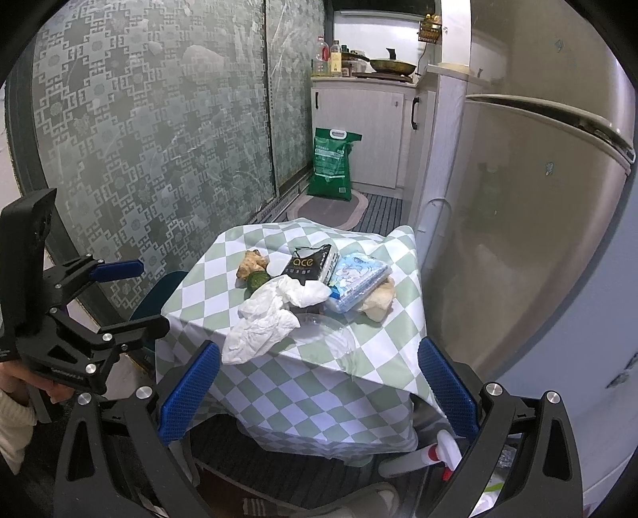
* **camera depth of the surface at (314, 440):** 270 mm
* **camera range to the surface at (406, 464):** 313 mm
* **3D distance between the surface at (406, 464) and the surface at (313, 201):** 1320 mm
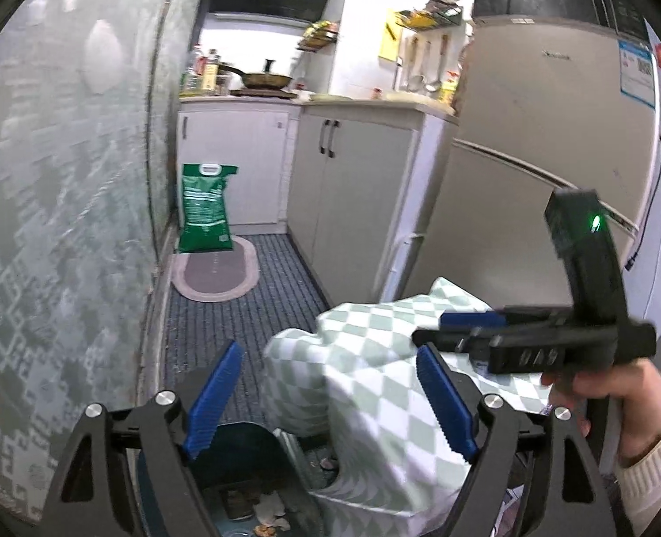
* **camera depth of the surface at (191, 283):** 993 mm
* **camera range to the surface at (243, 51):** 1212 mm
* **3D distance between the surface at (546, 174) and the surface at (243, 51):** 1742 mm
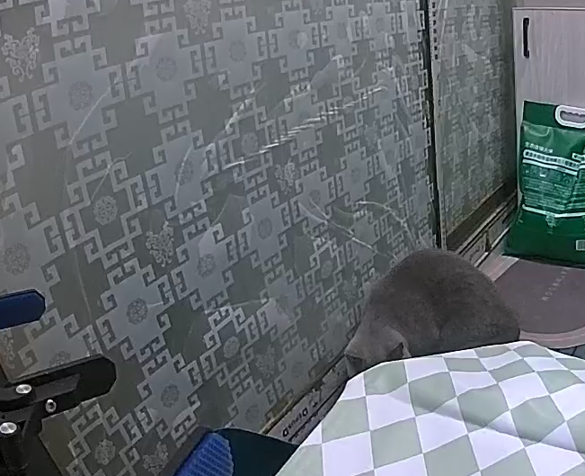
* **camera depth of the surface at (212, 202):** 664 mm
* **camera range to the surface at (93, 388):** 225 mm
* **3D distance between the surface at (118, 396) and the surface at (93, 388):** 388 mm
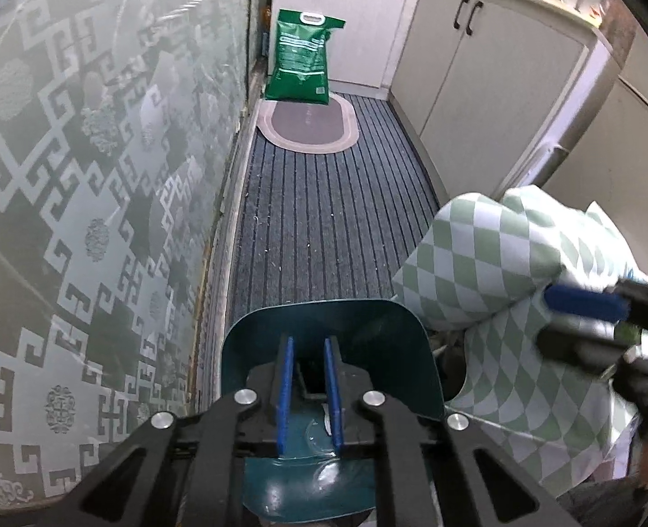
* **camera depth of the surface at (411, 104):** 958 mm
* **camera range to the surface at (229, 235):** 570 mm
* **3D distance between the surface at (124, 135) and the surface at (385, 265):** 617 mm
